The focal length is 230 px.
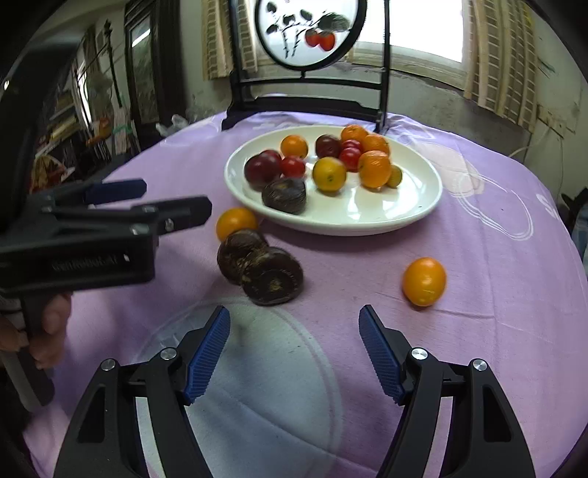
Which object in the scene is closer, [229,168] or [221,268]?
[221,268]

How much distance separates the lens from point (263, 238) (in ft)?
0.55

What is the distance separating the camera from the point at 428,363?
6.6 centimetres

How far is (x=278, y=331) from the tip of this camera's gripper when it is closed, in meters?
0.03

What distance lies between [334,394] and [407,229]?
0.540ft

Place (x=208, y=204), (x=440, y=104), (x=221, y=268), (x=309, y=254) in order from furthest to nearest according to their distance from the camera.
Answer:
(x=440, y=104) → (x=309, y=254) → (x=221, y=268) → (x=208, y=204)

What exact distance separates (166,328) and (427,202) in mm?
265

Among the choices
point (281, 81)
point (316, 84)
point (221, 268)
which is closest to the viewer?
point (221, 268)

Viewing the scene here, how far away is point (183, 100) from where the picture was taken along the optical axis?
46.50 inches

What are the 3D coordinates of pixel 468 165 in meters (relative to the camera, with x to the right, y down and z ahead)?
(0.297, -0.146, 0.286)

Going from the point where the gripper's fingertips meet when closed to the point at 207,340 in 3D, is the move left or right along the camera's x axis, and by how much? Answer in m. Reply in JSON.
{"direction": "left", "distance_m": 0.039}

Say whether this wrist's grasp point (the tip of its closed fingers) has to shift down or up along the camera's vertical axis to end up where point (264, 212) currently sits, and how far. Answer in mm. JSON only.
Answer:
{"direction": "up", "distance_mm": 67}

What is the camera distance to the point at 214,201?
0.828 ft

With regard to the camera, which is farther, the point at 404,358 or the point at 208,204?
the point at 208,204

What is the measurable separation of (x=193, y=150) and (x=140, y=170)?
0.362 feet

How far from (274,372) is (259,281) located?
0.196 feet

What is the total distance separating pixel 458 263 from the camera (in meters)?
0.17

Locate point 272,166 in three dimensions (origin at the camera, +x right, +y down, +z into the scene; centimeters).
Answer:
(-2.4, -8.9, 22.7)

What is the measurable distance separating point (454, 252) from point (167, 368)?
0.24m

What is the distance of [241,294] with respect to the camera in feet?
0.55

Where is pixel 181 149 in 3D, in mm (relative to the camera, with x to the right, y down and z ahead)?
(-225, -200, 376)

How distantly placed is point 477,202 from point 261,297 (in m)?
0.29

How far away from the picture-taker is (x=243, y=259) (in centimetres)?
15.9

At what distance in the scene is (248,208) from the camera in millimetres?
190

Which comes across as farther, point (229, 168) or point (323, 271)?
point (229, 168)

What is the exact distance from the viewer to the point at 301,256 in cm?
19.0

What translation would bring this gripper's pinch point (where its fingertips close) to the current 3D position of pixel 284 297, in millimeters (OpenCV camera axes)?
(-9, -4, 23)
